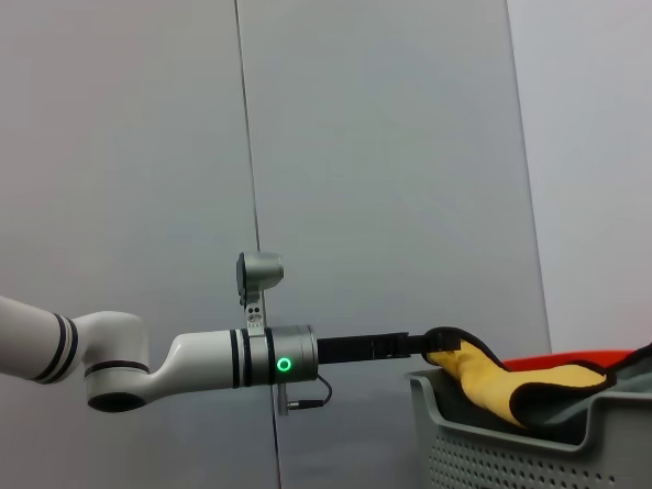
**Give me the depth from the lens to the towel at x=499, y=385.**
53.3 cm

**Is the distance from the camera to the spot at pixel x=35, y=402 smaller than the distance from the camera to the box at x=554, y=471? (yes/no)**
No

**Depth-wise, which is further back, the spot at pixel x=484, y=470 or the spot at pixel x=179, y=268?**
The spot at pixel x=179, y=268

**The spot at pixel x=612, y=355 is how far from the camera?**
72.1 cm

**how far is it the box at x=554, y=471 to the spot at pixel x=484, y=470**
9.0 cm

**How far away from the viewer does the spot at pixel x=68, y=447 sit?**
72.6 cm

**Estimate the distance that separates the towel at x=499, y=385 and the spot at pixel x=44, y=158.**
54.0 cm

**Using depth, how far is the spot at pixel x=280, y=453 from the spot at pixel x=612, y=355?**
39.4 cm

